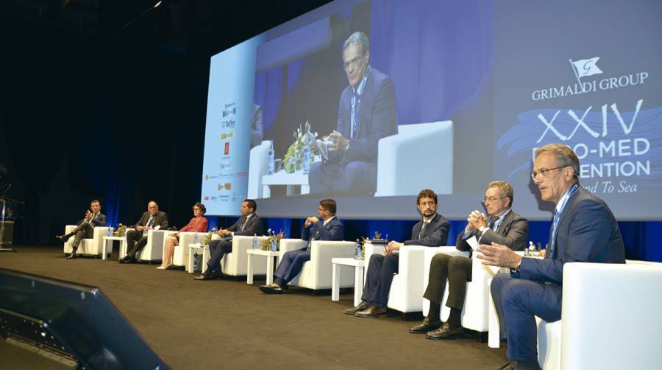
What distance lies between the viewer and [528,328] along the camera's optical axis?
228 centimetres

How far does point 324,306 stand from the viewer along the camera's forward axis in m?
4.56

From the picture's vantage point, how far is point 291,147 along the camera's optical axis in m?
6.85

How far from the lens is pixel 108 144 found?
11875mm

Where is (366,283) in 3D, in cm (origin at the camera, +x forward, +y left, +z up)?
(428, -28, -78)

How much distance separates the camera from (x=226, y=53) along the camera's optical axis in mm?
8547

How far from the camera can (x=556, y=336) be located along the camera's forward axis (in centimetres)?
225

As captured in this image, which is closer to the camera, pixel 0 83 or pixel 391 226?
pixel 391 226

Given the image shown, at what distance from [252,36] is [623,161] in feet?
19.7

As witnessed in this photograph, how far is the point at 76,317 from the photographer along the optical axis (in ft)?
3.31

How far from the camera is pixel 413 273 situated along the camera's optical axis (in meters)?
4.05

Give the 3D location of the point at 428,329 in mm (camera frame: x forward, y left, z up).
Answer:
(3564, -642, -948)

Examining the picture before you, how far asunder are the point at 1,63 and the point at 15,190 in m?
2.56

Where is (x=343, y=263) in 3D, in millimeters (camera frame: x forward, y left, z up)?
(4652, -111, -674)

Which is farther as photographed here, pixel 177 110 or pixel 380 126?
pixel 177 110

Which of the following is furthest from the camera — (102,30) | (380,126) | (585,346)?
(102,30)

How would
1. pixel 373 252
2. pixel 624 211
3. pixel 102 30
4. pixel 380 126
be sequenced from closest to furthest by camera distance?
pixel 624 211 < pixel 373 252 < pixel 380 126 < pixel 102 30

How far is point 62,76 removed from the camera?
11.5 metres

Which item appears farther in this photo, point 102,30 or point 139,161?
point 139,161

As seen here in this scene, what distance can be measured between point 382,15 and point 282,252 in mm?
2719

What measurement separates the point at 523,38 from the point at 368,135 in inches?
76.1

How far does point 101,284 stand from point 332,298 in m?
2.36

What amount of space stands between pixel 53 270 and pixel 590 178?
19.3 ft
